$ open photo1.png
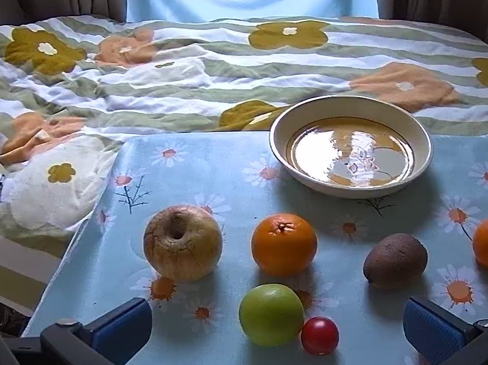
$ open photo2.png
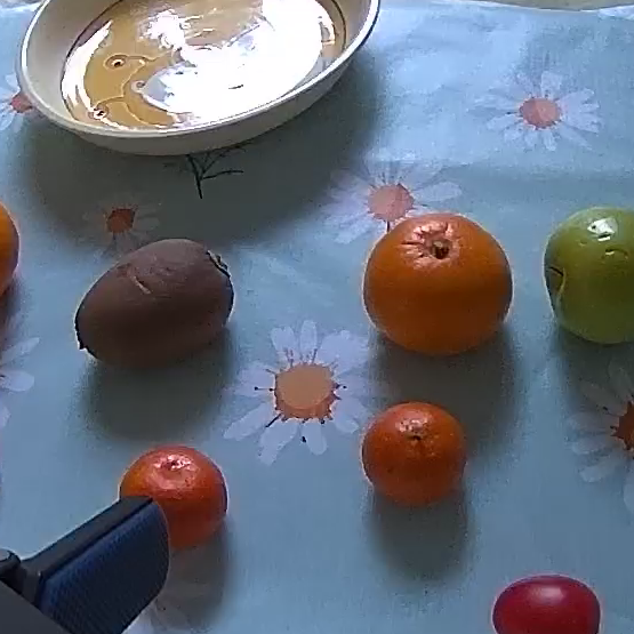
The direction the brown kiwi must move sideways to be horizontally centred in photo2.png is right.
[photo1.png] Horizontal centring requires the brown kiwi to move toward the left.
